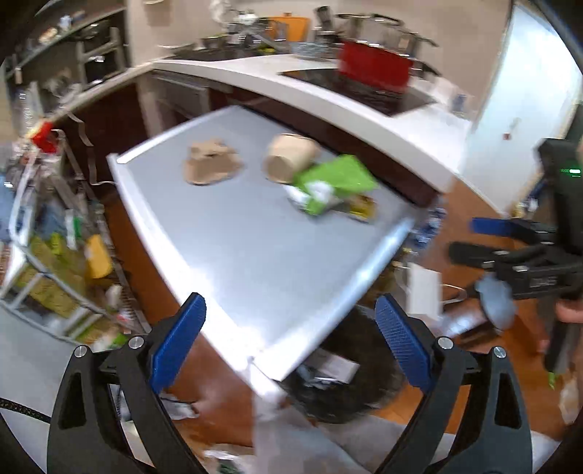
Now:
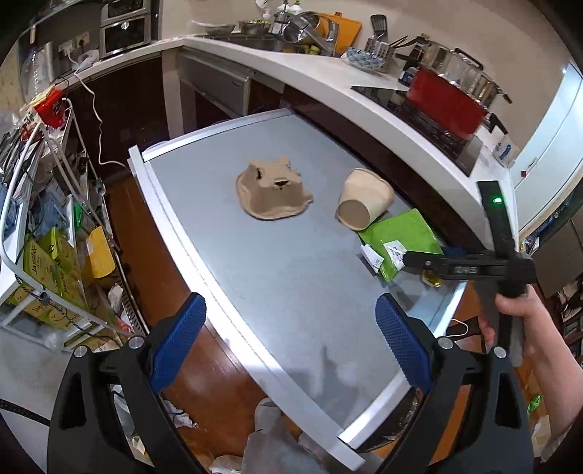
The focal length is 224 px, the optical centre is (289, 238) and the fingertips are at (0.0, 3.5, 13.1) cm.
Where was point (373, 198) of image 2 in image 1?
[296, 153]
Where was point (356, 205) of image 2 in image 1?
[277, 160]
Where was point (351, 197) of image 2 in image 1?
[273, 155]
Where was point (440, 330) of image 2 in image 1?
[379, 260]
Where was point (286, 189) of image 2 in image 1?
[218, 159]
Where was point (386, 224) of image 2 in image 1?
[312, 173]
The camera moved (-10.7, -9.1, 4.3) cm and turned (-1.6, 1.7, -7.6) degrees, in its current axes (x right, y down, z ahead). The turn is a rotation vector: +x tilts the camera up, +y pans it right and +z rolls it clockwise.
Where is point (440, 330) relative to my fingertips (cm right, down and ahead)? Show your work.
Match in image 1: (379, 260)
Lens distortion: too large to triangulate
Estimated depth ≈ 24.8 cm
Right of the camera ≈ 21.7 cm
Down from the camera ≈ 13.2 cm
From the fingertips = (right, down, depth) − fingertips = (21.7, 13.2, 24.8) − (0.0, 3.5, 13.1) = (21.7, 9.7, 11.7) cm
Between the fingers? no
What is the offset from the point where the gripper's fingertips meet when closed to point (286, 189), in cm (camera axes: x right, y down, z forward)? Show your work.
Match in image 1: (218, 159)
Lens distortion: too large to triangulate
Estimated depth ≈ 29.6 cm
Right of the camera = (x − centre x) × depth ÷ focal length = (286 − 289) × 29.6 ÷ 224 = -0.4 cm
Down from the camera = (y − centre y) × depth ÷ focal length = (189 − 238) × 29.6 ÷ 224 = -6.5 cm
From the fingertips = (right, down, depth) − fingertips = (-0.4, -6.5, 29.6) − (0.0, 3.5, 13.1) = (-0.4, -10.0, 16.5) cm
Between the fingers? no
